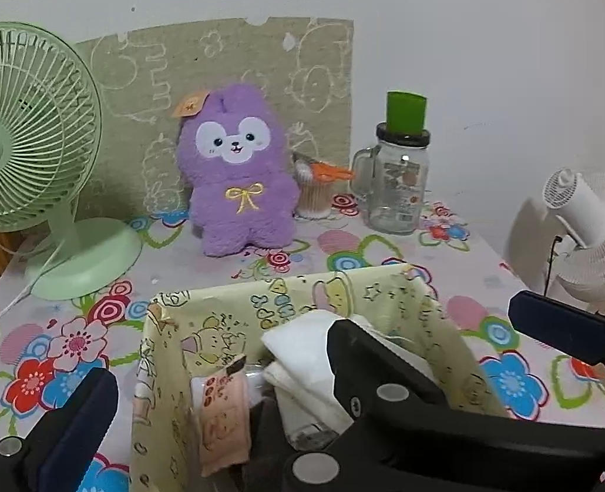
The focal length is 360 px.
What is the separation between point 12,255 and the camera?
450 millimetres

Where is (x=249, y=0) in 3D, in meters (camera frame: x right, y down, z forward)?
(-0.057, -0.336, 0.407)

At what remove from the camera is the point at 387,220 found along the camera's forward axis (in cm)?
48.1

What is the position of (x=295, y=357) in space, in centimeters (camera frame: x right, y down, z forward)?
(-0.3, 6.4, 20.2)

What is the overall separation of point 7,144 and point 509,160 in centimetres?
81.2

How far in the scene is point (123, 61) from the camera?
40.3 cm

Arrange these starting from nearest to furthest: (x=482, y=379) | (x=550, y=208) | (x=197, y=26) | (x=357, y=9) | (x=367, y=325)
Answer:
(x=482, y=379) < (x=367, y=325) < (x=197, y=26) < (x=357, y=9) < (x=550, y=208)

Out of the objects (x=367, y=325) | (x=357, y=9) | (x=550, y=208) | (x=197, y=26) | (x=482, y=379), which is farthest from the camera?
(x=550, y=208)

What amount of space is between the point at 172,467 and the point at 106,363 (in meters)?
0.172

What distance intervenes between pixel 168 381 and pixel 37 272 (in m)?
0.306

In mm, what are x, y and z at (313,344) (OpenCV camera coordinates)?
(7, 59, 211)

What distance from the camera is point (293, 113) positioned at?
51.3cm

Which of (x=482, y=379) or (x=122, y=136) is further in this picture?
(x=122, y=136)

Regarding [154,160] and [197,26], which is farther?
[154,160]

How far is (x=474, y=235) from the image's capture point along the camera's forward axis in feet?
1.663

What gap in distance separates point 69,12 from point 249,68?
273mm

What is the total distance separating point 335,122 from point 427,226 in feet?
0.686

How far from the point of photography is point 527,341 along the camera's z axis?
1.088 feet

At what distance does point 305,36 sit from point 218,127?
0.628ft

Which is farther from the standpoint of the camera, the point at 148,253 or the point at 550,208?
the point at 550,208

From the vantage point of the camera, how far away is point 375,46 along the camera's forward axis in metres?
0.484

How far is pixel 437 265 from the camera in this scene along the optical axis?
1.442 ft

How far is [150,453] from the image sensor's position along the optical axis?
5.64 inches
